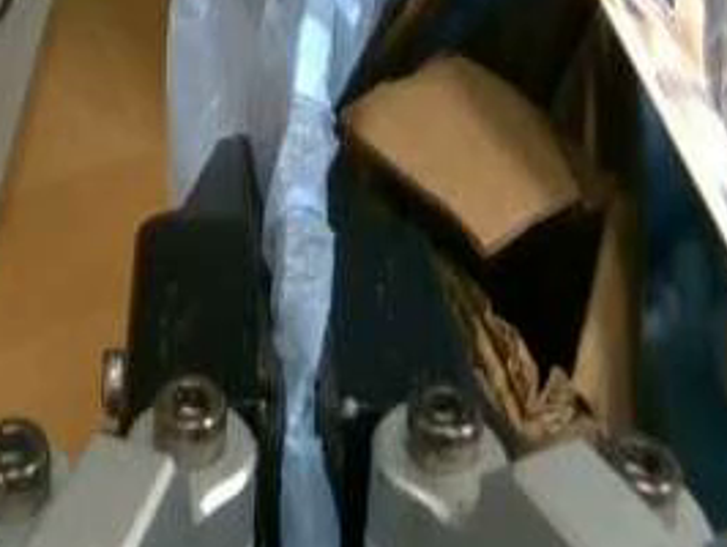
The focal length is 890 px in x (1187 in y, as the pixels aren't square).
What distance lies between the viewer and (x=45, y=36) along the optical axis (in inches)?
39.59

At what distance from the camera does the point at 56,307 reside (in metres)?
0.889

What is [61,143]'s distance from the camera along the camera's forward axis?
37.99 inches

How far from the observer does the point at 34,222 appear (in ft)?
2.986

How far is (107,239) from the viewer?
0.951m

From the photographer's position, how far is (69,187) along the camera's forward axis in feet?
3.121

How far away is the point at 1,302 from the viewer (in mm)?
861

